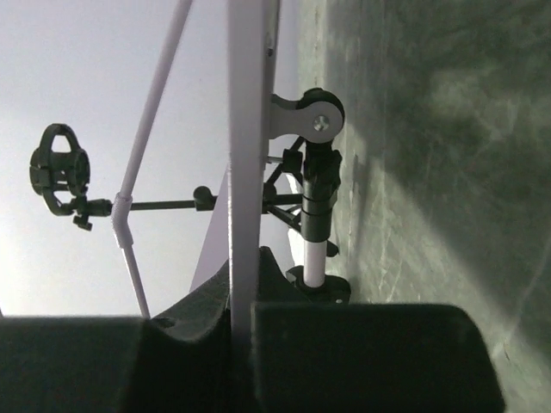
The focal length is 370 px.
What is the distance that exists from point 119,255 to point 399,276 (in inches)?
33.97

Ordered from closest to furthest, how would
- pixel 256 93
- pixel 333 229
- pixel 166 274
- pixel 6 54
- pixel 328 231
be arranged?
pixel 256 93 → pixel 328 231 → pixel 333 229 → pixel 6 54 → pixel 166 274

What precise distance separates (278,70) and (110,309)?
75.4cm

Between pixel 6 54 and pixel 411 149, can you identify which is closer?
pixel 411 149

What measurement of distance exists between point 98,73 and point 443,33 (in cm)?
78.8

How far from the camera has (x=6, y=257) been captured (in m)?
0.93

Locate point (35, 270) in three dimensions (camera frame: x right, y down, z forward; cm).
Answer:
(-61.7, 16.5, 94.3)

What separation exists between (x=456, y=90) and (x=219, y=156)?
0.73 metres

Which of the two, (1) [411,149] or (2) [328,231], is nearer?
(1) [411,149]

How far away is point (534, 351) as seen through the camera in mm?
105

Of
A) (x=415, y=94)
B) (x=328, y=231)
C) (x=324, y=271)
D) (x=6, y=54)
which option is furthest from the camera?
(x=6, y=54)

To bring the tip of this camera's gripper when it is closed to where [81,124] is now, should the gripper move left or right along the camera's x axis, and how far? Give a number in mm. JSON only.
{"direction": "left", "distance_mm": 418}

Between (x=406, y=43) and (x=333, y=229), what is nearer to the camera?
(x=406, y=43)

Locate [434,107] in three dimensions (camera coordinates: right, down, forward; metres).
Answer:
(0.068, -0.043, 0.160)

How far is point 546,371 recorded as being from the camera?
0.330ft

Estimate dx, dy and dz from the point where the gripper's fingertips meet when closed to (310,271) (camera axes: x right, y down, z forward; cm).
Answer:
(3.8, 3.7, 16.8)

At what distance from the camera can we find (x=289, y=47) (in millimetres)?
751

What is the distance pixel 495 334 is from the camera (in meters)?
0.12

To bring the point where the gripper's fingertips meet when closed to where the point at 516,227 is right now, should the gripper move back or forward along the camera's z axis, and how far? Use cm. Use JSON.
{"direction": "back", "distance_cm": 3.8}

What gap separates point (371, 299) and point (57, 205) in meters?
0.33

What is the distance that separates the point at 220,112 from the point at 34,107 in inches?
15.87

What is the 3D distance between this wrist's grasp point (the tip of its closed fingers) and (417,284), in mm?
90

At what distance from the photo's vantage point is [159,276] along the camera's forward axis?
96.2 centimetres

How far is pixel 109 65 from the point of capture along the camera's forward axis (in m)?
0.76

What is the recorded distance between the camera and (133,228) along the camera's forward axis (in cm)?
90.7

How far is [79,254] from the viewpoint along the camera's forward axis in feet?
3.05

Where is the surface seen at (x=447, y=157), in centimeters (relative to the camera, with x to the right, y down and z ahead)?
(6.9, -2.0, 15.0)
